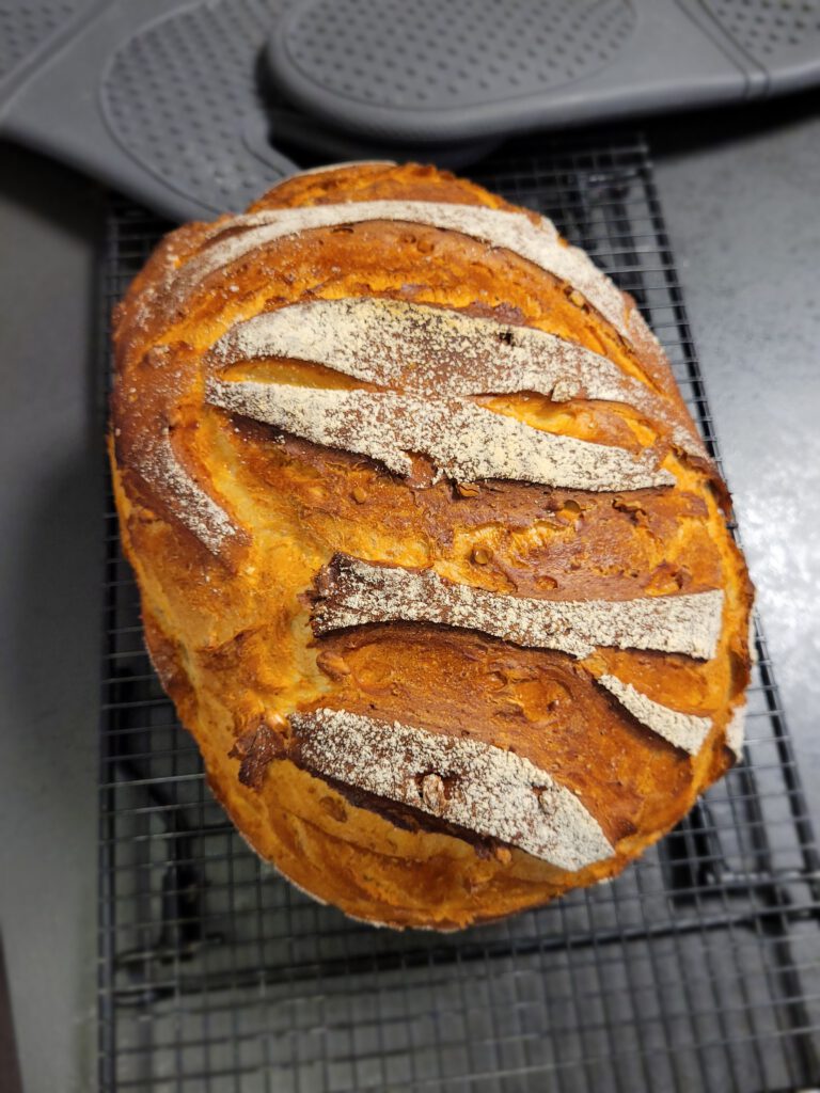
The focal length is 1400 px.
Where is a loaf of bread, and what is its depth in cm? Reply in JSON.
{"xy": [422, 545], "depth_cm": 47.5}
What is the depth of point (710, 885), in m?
0.564
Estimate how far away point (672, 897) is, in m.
0.576
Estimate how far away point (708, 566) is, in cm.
48.8
